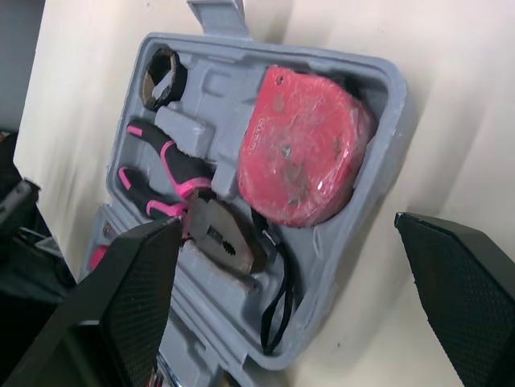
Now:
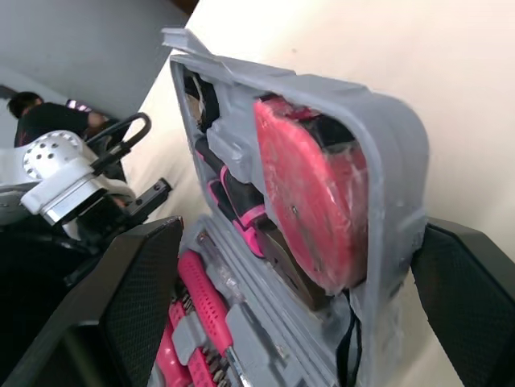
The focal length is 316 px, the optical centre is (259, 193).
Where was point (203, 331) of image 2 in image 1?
hidden
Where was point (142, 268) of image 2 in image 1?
on the gripper
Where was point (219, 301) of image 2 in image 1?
hidden
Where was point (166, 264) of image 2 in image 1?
on the gripper
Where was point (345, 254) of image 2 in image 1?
moved
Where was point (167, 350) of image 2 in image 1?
hidden
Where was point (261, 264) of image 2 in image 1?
hidden
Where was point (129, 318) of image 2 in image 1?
on the gripper
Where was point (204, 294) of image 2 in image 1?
hidden
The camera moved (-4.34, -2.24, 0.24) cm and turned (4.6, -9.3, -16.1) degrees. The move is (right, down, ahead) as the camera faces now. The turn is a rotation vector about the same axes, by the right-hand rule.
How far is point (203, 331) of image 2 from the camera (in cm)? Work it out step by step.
Match in image 1: hidden, so can't triangulate
Depth: about 21.0 cm
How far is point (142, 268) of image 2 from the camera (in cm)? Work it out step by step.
Match in image 1: it moves with the camera, so can't triangulate
Depth: about 7.0 cm
